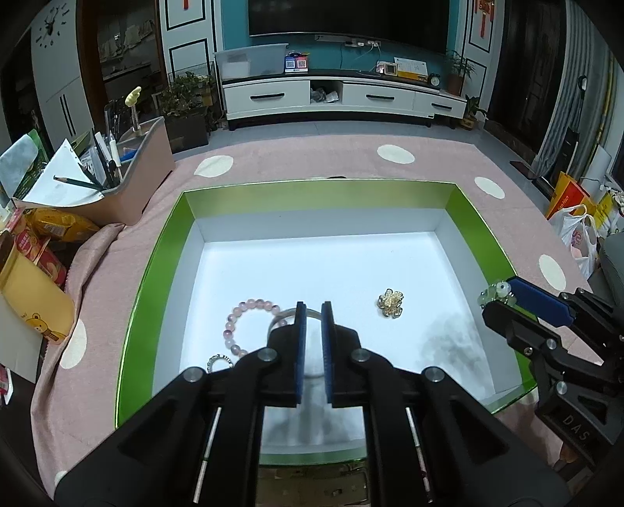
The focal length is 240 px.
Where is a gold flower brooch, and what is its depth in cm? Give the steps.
Location: (390, 302)
Opposite edges: (386, 317), (394, 291)
Size in pixels = √((394 − 386)² + (317 − 291)²) = 27 px
True size ≈ 2.3 cm
Depth = focal length × true size ÷ size in pixels = 240 × 2.3 ÷ 27 = 20.4 cm
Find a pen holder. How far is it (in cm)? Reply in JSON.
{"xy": [129, 179], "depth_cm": 24.9}
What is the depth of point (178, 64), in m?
1.238
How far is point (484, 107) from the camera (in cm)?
182.0
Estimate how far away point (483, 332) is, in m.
0.169
